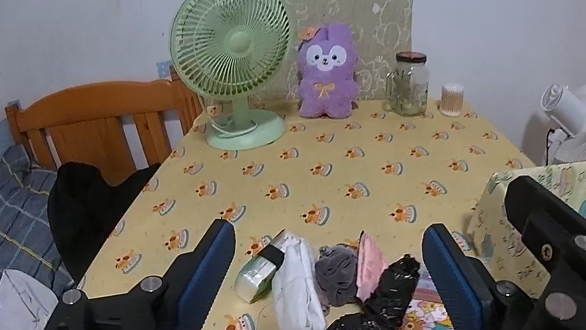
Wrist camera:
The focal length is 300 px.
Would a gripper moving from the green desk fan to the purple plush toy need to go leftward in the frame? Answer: no
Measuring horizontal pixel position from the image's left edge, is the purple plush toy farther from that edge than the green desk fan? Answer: yes
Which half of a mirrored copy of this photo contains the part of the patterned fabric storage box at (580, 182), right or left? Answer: left
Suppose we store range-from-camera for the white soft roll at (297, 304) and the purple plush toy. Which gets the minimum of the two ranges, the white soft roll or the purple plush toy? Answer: the white soft roll
